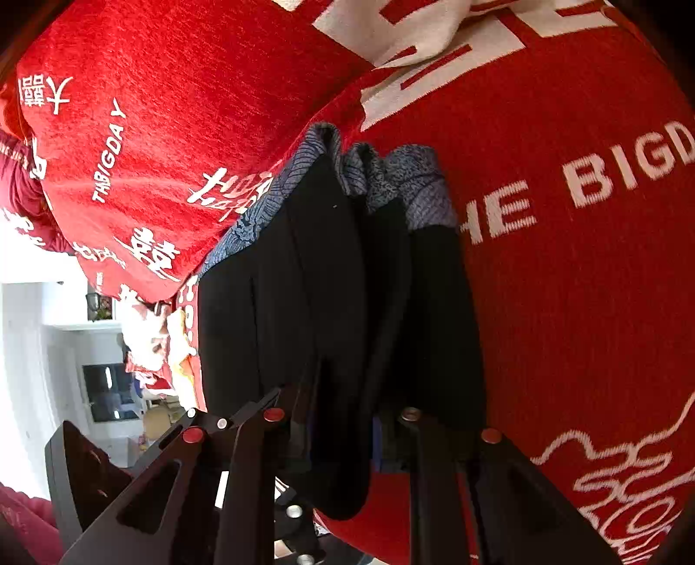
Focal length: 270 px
How far into the scene is the pants located at (330, 304), counting from the camera (m)? Roughly is fine. Digits only. 0.13
Estimate the camera's range to point (532, 471). [m] Roughly is fine. Digits only. 0.05
depth of point (294, 89)
[m] Roughly is fine. Digits only. 0.19
Which sits further from the lens, point (379, 466) or point (262, 132)? point (262, 132)
is point (208, 93) closer than 0.1 m to the camera No.
Which one's further back, point (122, 394) or point (223, 207)? point (122, 394)
